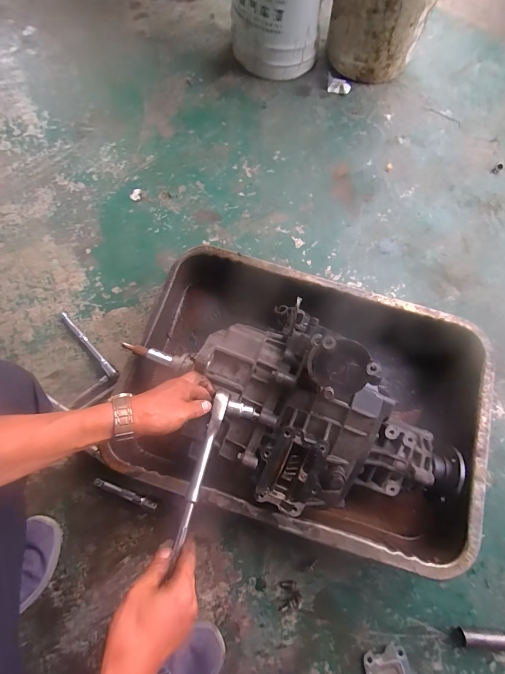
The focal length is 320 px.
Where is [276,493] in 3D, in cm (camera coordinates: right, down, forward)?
(3.6, 23.5, 48.6)

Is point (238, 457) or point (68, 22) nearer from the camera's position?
point (238, 457)

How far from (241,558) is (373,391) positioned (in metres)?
0.38

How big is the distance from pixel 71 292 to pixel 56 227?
7.09 inches

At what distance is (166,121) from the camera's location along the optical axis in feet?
2.77

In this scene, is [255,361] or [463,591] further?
[463,591]

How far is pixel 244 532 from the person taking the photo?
0.59 m

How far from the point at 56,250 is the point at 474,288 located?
37.77 inches

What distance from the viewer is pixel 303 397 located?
1.574 feet

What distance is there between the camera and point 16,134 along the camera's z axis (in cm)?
81.8

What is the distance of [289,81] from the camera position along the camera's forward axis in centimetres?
91.1

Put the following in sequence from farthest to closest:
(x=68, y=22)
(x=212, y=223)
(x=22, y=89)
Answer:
(x=68, y=22) > (x=22, y=89) > (x=212, y=223)

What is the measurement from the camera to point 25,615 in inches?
21.30

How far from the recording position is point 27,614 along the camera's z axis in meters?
0.54

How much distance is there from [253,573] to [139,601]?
322mm

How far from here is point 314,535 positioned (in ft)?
1.65

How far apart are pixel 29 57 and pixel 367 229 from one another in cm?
106.2

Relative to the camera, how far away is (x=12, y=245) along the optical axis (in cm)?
74.5

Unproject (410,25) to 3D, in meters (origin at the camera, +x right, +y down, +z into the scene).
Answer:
(0.383, -0.754, 0.786)

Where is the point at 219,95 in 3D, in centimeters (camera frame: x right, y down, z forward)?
(-9.0, -65.4, 87.7)

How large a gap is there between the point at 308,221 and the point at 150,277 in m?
0.40

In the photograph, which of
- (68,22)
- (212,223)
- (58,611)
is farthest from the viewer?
(68,22)
